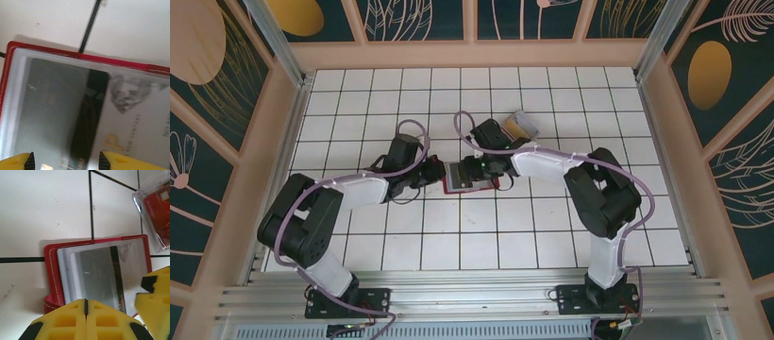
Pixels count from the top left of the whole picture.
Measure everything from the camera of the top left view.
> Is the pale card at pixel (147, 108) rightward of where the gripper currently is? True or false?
true
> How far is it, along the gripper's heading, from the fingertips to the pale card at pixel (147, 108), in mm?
22mm
